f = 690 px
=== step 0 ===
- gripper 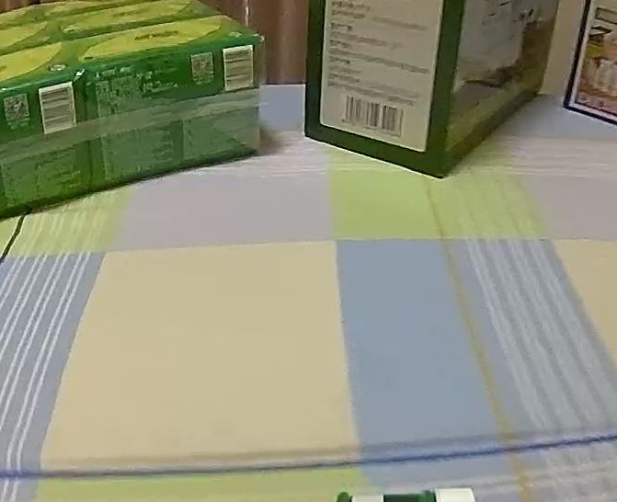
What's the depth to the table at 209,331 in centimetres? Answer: 36.0 cm
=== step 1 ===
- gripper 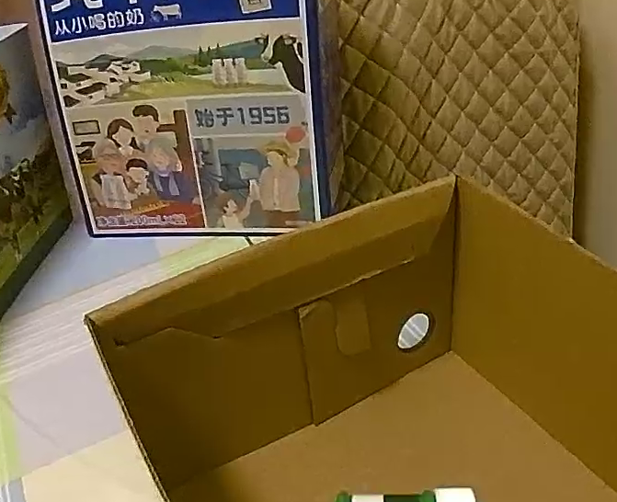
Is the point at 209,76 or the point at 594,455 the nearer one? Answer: the point at 594,455
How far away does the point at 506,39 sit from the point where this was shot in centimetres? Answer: 70.9 cm
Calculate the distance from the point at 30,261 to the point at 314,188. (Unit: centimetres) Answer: 25.3 cm
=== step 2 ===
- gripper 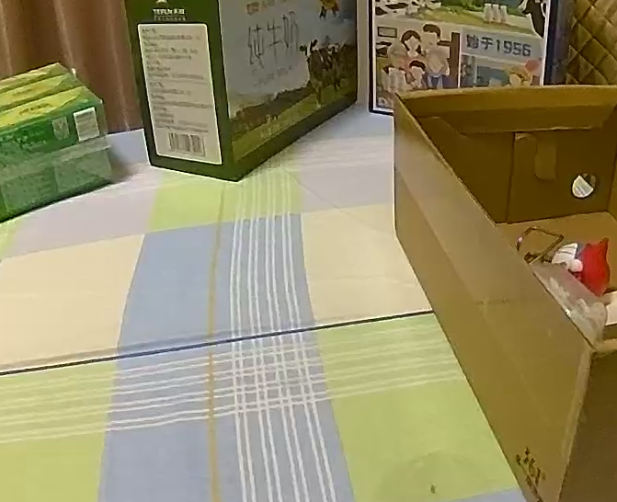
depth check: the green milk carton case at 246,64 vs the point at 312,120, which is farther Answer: the point at 312,120
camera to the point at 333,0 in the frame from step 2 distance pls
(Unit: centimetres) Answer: 78.1 cm
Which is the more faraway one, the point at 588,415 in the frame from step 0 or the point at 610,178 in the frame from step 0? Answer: the point at 610,178 in the frame from step 0
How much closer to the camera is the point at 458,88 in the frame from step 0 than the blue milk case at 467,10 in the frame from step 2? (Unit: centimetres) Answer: 24.6 cm
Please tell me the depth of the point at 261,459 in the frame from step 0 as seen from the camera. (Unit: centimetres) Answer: 29.0 cm
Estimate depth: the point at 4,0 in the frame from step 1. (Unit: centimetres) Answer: 123.8 cm
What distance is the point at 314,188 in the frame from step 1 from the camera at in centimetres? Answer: 54.9 cm
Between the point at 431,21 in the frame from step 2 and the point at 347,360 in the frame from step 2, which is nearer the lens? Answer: the point at 347,360 in the frame from step 2
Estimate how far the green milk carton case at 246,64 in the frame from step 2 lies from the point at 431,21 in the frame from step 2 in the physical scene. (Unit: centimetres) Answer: 22.9 cm
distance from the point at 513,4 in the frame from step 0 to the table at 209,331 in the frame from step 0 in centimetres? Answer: 36.3 cm
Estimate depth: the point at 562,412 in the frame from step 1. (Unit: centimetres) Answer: 35.5 cm
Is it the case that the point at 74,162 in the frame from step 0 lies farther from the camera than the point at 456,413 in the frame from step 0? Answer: yep
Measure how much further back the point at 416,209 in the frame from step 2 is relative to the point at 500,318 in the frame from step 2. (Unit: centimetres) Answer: 15.0 cm
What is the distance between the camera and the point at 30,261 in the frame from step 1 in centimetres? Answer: 56.7 cm
